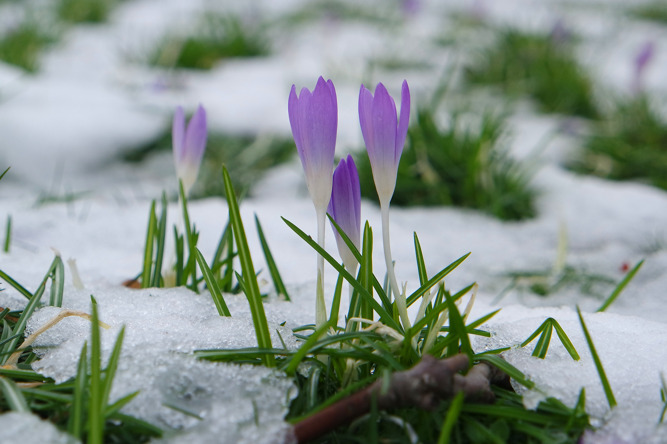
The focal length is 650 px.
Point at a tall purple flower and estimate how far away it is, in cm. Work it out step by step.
Position in the image: (316, 160)
Endpoints: (317, 80), (323, 323)
Span in pixels = √((323 - 317)² + (323 - 80)²) = 243 px
Physical span ≈ 8.4 cm
Depth = focal length · physical span / span in pixels = 650 · 8.4 / 243 = 22.5 cm
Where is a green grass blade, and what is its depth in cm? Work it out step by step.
Position in the image: (248, 271)
Endpoints: (224, 167), (270, 365)
Span in pixels = √((270 - 224)² + (365 - 167)²) = 203 px
Physical span ≈ 7.3 cm
Depth = focal length · physical span / span in pixels = 650 · 7.3 / 203 = 23.4 cm
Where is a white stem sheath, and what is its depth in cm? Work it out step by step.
Position in the image: (390, 269)
Endpoints: (381, 202), (406, 330)
Span in pixels = √((406 - 381)² + (330 - 202)²) = 130 px
Physical span ≈ 4.8 cm
Depth = focal length · physical span / span in pixels = 650 · 4.8 / 130 = 24.0 cm
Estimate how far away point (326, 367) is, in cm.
23.6
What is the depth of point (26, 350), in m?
0.252
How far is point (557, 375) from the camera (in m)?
0.236
